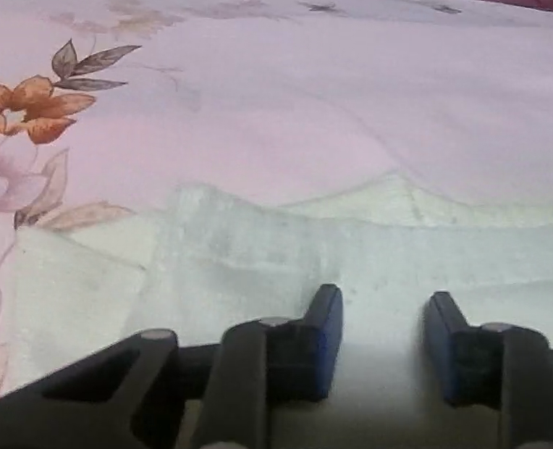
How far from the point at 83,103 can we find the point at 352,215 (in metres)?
0.126

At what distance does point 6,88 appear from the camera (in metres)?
0.224

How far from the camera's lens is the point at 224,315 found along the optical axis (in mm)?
154

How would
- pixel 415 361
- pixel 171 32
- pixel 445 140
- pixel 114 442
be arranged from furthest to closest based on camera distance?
1. pixel 171 32
2. pixel 445 140
3. pixel 415 361
4. pixel 114 442

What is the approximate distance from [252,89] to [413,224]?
0.338 feet

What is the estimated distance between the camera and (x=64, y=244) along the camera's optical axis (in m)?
0.172

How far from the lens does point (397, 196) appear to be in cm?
20.5

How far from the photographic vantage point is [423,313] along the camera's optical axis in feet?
0.526

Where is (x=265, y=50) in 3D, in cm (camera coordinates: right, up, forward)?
(-0.8, 9.1, 27.5)

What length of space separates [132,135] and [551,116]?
21.8cm

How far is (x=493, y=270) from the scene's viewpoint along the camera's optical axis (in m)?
0.180

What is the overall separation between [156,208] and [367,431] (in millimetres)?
103

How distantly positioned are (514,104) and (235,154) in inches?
6.35

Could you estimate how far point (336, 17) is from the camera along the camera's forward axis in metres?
0.319

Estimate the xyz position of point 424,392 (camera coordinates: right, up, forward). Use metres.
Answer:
(0.040, -0.048, 0.143)

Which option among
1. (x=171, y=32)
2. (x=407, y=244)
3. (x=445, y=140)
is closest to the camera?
(x=407, y=244)

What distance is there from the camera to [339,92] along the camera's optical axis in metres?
0.256

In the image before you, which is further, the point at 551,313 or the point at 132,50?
the point at 132,50

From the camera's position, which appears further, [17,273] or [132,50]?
[132,50]

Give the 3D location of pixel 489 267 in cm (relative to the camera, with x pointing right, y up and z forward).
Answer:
(7.5, -1.6, 18.0)

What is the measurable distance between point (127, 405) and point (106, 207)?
4.70 inches

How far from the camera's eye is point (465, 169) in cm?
22.5

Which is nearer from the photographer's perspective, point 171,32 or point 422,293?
point 422,293
